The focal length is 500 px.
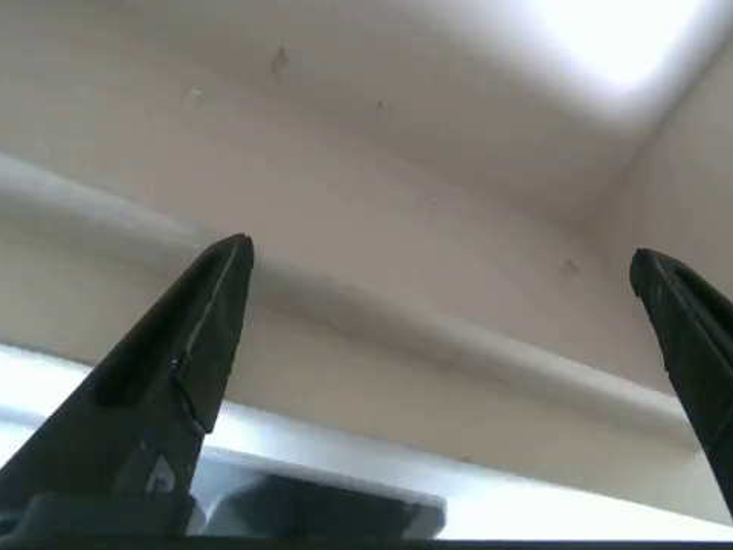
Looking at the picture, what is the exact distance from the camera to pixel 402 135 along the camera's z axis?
239mm

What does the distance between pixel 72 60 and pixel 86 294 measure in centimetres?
9.3

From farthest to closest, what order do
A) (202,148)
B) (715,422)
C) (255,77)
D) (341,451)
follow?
(255,77)
(202,148)
(341,451)
(715,422)

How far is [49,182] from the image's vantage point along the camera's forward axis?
0.122m

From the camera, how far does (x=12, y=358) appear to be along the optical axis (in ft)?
0.347

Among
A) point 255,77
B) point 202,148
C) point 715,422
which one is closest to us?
point 715,422

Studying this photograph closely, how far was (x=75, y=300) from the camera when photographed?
0.381ft

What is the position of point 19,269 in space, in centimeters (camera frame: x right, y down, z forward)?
(-7.6, -0.1, 11.6)

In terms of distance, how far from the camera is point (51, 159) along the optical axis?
0.412 ft

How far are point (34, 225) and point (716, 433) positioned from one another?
0.154 metres

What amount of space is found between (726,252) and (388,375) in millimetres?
140

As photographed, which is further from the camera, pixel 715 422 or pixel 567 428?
pixel 567 428

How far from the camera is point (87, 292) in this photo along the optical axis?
0.390ft

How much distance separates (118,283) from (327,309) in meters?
0.052

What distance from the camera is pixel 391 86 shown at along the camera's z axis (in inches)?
9.00

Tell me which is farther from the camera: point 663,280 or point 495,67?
point 495,67

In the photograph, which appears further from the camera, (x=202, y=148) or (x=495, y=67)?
(x=495, y=67)

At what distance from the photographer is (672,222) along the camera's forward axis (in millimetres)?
206

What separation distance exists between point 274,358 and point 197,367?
0.035 m

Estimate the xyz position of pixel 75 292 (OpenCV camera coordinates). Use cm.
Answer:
(-6.5, 0.4, 11.8)

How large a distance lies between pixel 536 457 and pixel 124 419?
0.350ft

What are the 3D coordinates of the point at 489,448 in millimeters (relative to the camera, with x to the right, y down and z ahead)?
(33, 47, 132)

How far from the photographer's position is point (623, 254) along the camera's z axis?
0.739 feet
